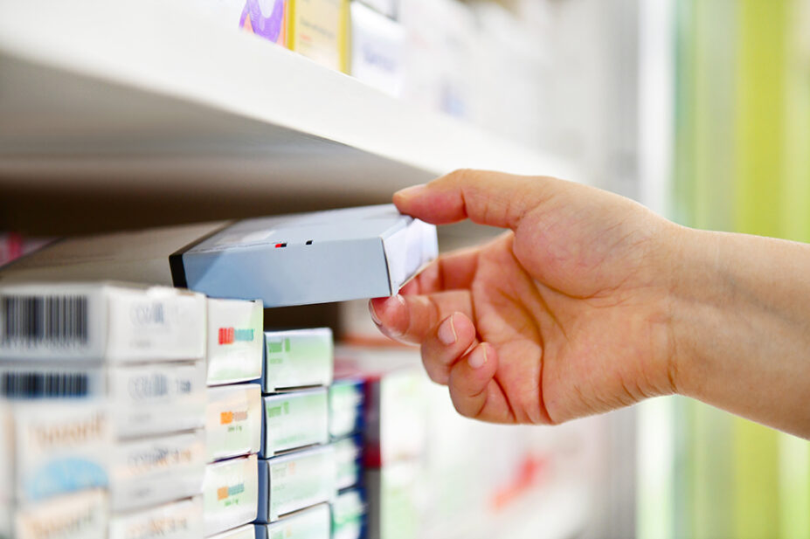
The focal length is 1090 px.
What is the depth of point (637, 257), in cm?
76.4
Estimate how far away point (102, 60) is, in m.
0.495
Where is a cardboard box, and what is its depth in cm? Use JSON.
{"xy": [156, 470], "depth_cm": 53.5}
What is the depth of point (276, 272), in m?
0.626
